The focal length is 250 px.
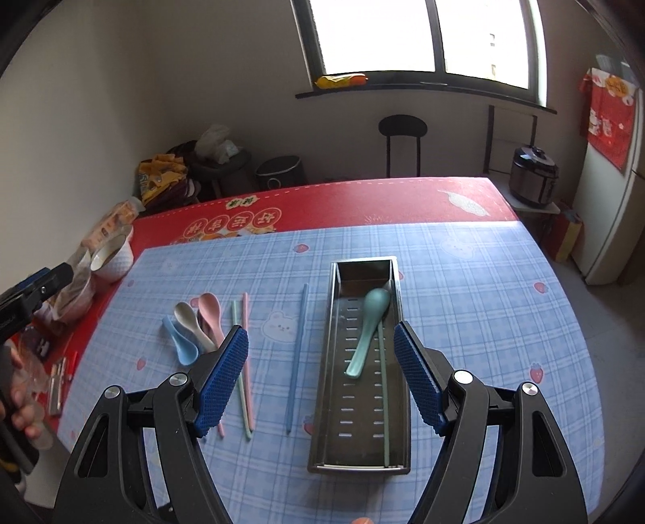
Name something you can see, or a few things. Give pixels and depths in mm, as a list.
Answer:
- steel tray [323,403]: 230 mm
- blue plaid mat [464,302]: 316 mm

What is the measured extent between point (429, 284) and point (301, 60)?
1.202m

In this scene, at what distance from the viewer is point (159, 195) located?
2.792ft

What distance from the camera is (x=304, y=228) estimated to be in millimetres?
512

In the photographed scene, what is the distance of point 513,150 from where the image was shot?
3.303 feet

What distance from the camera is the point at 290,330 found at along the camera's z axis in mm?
344

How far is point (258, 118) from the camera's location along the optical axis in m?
1.132

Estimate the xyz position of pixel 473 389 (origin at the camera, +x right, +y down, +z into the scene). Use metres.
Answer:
(0.052, 0.040, 0.064)

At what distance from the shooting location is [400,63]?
946 mm

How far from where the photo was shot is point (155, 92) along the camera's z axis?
3.052 ft

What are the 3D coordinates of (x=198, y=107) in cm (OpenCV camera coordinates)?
(-67.9, -91.3, 108.2)

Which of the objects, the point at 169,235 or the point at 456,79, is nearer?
the point at 169,235

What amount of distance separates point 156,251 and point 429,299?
2.152 feet

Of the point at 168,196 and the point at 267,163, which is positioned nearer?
the point at 168,196

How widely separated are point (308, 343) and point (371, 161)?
1177 millimetres

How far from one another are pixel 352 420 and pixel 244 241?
1.347ft

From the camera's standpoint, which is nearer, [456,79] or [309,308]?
[309,308]

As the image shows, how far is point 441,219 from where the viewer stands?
0.455 m
